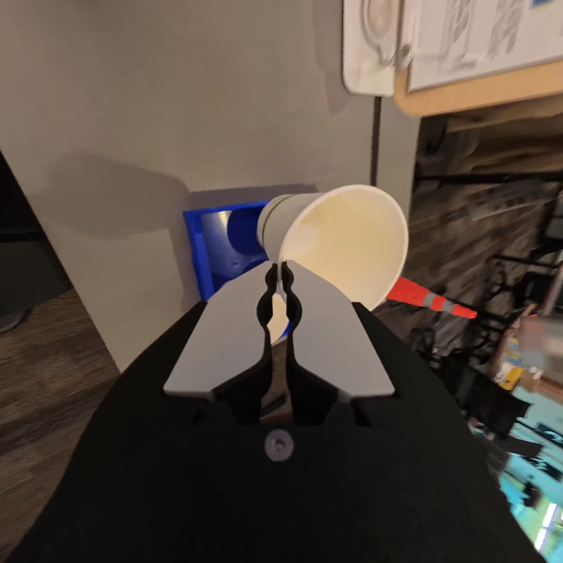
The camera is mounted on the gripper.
closest to cam between the spot at pixel (333, 247) and the spot at pixel (29, 459)?
=> spot at pixel (333, 247)
What's the distance to the spot at pixel (365, 9) from the camera position? Report lengths in cm. Leave out the unit.
=> 40.0
How far from the camera would you say the spot at pixel (195, 263) is? Report lengths in cm. Leave out the unit.
=> 34.0
Find the depth of the spot at pixel (551, 393). Report lengths in cm. Leave out the unit.
=> 410.1
How far is the spot at pixel (282, 6) from where the picture was taken? Report lengths in cm. Leave out the unit.
=> 33.5
From this vantage point, how far off is the spot at pixel (491, 49)? Report lengths in cm. Leave out the unit.
=> 29.7
Not the pixel distance, the real one: how far is the spot at pixel (29, 459) from the spot at pixel (282, 6)? Report lengths in cm. Leave out the unit.
=> 164.7
